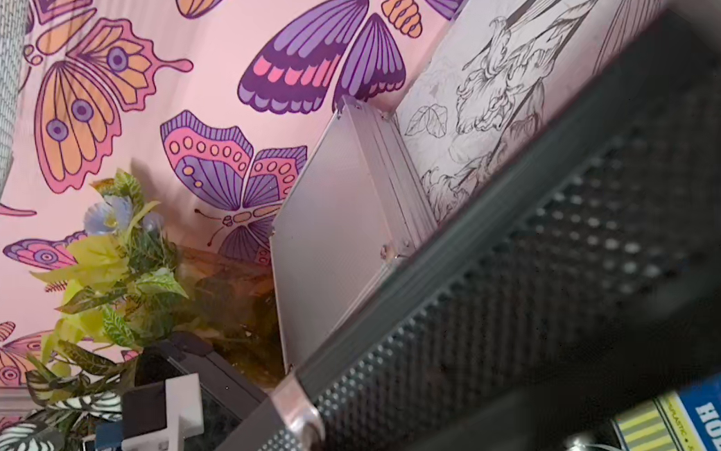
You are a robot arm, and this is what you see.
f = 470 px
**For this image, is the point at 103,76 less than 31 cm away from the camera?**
No

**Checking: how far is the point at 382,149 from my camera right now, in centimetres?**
45.8

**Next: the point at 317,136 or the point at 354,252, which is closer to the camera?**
point at 354,252

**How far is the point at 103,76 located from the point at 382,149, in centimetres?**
28.2

